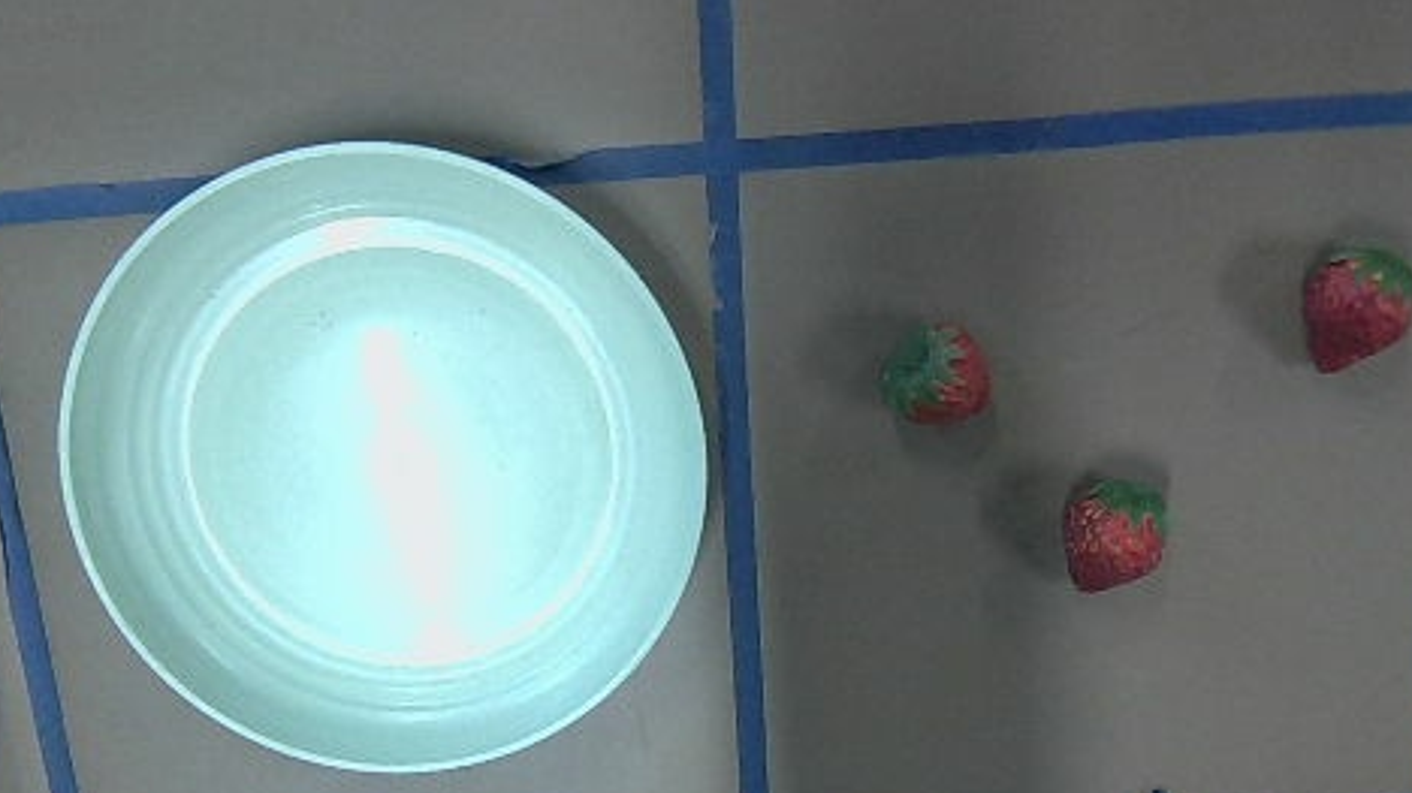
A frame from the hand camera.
Q: Suppose the photo fades out column by column, beginning on the right. Is the small red strawberry @ (1359, 300) gone before the middle of the picture?
A: yes
Q: Should I tell someone to clear more table space for the small red strawberry @ (1359, 300) than for the plate @ (387, 441)?
A: no
Q: Rotating the image by a half turn, which half holds the plate @ (387, 441), right or left?
A: right
Q: Which would you need a bigger bag to carry, the plate @ (387, 441) or the small red strawberry @ (1359, 300)?
A: the plate
Q: To get the small red strawberry @ (1359, 300) out of the picture by the shortest sideways route, do I slide it right or left?
A: right
